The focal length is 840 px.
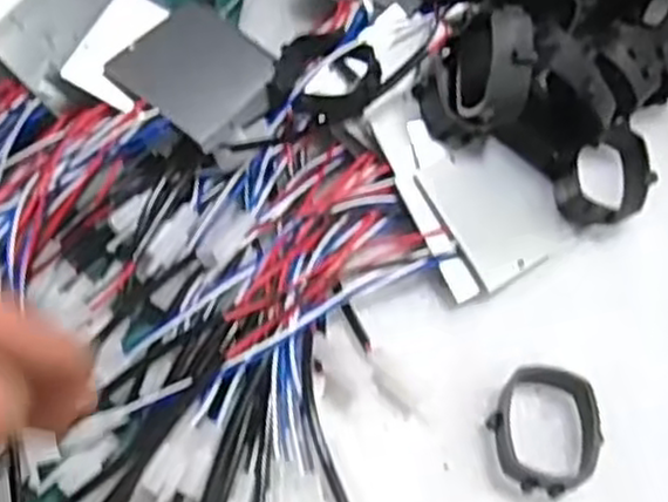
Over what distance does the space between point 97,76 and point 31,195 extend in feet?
0.212

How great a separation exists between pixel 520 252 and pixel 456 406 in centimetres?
7.5

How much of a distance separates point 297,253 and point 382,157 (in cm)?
6.2

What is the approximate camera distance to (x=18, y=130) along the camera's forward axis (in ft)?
1.312

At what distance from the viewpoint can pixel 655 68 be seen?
0.395m

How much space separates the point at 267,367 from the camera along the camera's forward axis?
0.355 m

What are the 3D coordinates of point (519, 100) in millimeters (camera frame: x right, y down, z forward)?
(77, -65, 368)

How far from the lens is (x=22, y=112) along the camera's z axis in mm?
400

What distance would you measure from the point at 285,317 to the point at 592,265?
0.147 meters

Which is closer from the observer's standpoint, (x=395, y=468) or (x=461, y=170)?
(x=395, y=468)

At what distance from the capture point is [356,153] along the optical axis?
0.404 metres

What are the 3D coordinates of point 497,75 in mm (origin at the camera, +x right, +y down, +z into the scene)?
(67, -74, 362)

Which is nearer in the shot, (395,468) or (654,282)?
(395,468)

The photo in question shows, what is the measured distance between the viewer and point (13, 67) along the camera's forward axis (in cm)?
39.5

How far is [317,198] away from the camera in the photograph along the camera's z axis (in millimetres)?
390

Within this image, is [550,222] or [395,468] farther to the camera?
[550,222]

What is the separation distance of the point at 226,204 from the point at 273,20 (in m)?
0.118

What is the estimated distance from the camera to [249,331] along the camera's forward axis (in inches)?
14.23

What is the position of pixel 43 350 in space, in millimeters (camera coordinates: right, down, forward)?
(-78, 26, 219)

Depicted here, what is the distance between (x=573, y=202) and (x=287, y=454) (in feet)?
0.559

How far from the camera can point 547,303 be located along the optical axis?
0.402m
